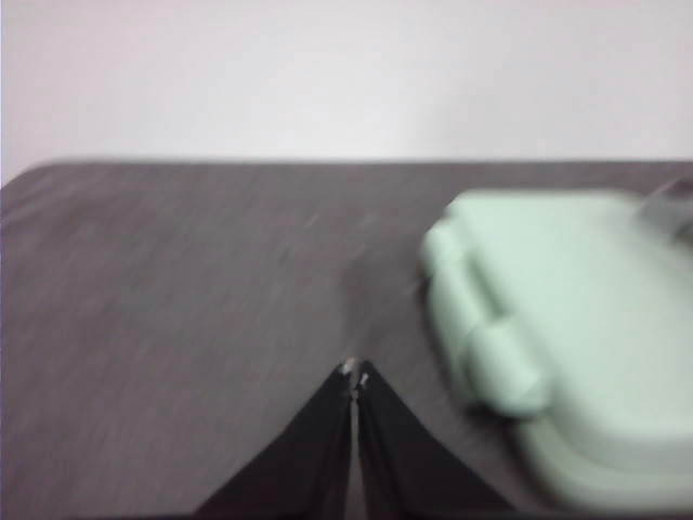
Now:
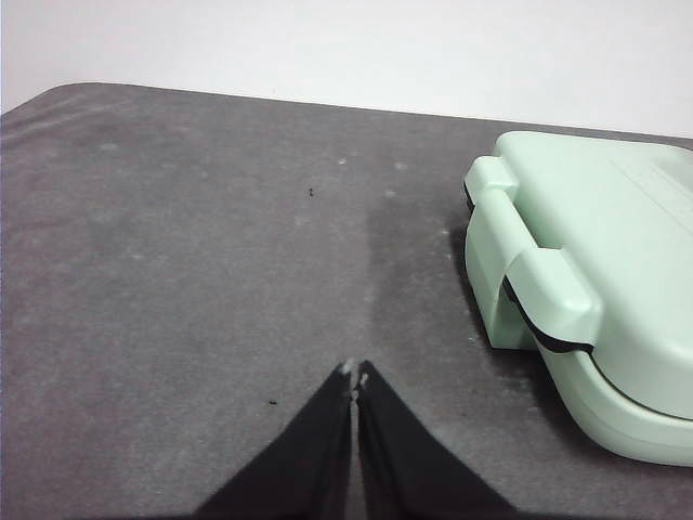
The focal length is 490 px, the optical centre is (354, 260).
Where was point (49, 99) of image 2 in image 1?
[22, 182]
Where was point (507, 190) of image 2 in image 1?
[462, 257]
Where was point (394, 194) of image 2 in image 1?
[363, 252]
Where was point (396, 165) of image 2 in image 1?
[363, 220]
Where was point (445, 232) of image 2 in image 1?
[413, 288]
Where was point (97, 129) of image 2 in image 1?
[73, 211]
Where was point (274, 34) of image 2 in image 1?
[236, 100]
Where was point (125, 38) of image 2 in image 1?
[92, 115]
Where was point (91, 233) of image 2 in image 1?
[78, 327]
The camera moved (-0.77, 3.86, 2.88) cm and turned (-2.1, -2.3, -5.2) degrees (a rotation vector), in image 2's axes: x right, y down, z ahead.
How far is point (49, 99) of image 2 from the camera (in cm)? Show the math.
Match in image 1: (22, 182)
Lens distortion: small
Without the rotation = (22, 182) rotated by (2.1, 2.3, 5.2) degrees = (57, 137)
Disparity in y = 137 − 99 = 38 px
Pixels from centre = 137 − 260 = -123 px
Depth = (focal length × move down − pixels from centre × move ahead) ÷ disparity = (490 × 3.86 − (-123) × 2.88) ÷ 38 = (1891.4 − (-354.24)) ÷ 38 = 2245.64 ÷ 38 = 59.1 cm
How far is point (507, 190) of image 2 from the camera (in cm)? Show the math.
Match in image 1: (462, 257)
Lens distortion: small
Without the rotation = (462, 257) rotated by (2.1, 2.3, 5.2) degrees = (484, 250)
Disparity in y = 250 − 190 = 60 px
Pixels from centre = 250 − 260 = -10 px
Depth = (focal length × move down − pixels from centre × move ahead) ÷ disparity = (490 × 3.86 − (-10) × 2.88) ÷ 60 = (1891.4 − (-28.8)) ÷ 60 = 1920.2 ÷ 60 = 32.0 cm
